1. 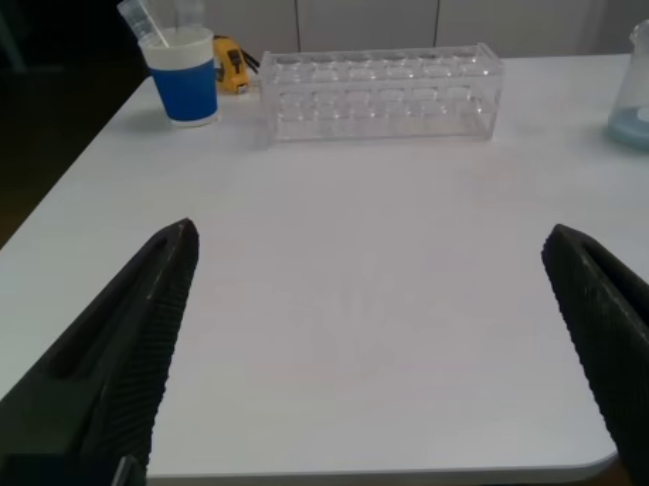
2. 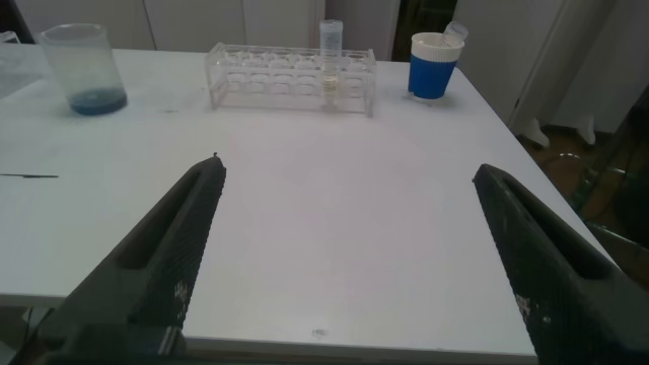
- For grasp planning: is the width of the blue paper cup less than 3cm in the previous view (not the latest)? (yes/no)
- No.
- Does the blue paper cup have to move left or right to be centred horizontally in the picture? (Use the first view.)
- Right.
